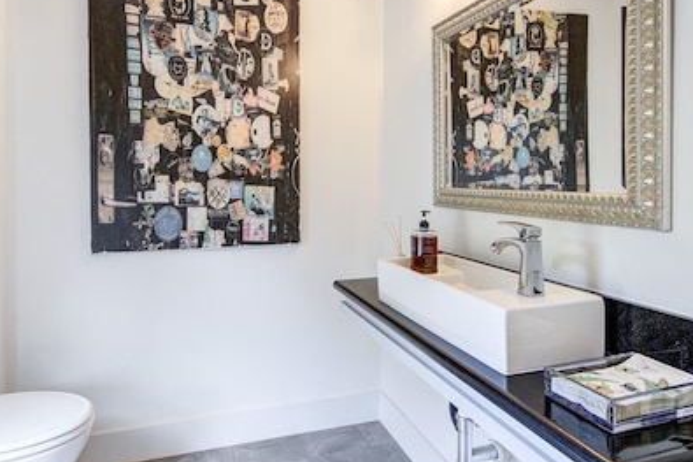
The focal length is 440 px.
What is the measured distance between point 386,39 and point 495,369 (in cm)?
165

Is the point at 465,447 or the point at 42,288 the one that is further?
the point at 42,288

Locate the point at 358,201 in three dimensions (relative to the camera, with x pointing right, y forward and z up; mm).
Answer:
(51, 2232, 163)

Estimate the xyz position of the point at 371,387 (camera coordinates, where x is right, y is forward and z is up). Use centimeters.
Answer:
(11, 239, -77)

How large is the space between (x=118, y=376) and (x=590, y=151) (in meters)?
1.94

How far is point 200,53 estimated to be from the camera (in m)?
1.80

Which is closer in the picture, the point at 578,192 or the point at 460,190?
the point at 578,192

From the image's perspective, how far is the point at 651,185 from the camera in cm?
98

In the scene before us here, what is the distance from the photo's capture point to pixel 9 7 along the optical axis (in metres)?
1.56

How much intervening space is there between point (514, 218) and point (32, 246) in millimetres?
1824

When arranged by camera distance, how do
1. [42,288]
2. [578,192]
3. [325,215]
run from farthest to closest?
[325,215]
[42,288]
[578,192]

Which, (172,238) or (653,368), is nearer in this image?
(653,368)

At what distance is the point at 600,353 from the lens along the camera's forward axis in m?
1.10

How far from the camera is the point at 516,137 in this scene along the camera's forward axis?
1359 millimetres

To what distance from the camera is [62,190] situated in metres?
1.73

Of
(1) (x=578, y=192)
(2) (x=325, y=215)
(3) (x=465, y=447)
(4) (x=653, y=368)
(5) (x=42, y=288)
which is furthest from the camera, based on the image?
(2) (x=325, y=215)

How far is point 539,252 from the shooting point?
1.11 meters

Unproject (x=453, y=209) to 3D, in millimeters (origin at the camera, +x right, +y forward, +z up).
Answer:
(387, 1689, 90)

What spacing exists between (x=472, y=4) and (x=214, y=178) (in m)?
1.22

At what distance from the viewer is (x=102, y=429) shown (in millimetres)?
1914

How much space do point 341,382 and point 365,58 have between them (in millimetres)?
1616

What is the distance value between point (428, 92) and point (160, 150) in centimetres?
115

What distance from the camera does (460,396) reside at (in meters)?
1.10
